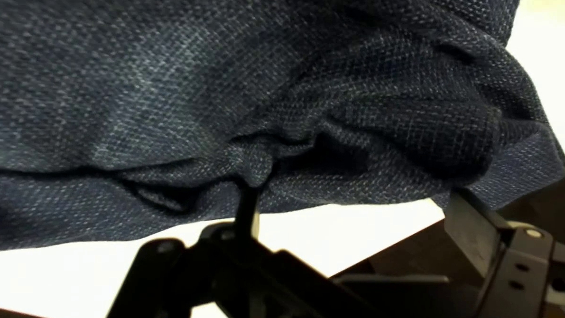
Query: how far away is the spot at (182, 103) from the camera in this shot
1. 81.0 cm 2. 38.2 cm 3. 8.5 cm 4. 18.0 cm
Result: 4
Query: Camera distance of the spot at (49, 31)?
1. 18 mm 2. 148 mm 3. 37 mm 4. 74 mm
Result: 2
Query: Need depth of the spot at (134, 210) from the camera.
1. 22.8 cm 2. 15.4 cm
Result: 1
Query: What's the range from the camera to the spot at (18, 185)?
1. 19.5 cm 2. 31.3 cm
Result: 1
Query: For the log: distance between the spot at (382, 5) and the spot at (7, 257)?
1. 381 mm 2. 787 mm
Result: 1
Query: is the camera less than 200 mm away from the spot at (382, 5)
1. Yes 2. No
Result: 1
